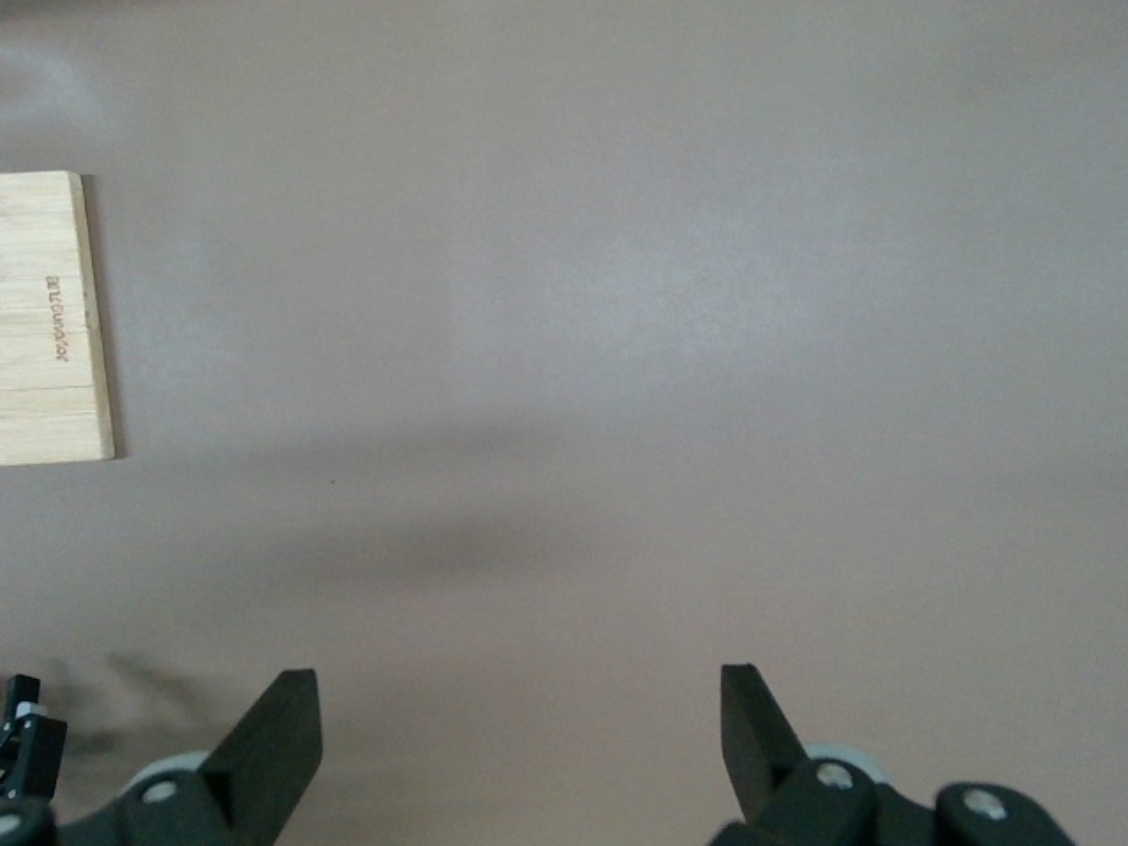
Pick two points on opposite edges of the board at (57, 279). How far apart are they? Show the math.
Physical span ~ 23.6 cm
Endpoints: (57, 171), (57, 462)
Span in the image = 462 - 171 = 291 px
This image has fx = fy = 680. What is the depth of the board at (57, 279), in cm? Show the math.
Depth = focal length * physical span / span in the image = 680 * 23.6 / 291 = 55.1 cm
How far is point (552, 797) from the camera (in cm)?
60.9
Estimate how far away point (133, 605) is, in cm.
59.4
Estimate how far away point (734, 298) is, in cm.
56.1
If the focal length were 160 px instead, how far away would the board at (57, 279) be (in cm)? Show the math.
Depth = focal length * physical span / span in the image = 160 * 23.6 / 291 = 13.0 cm
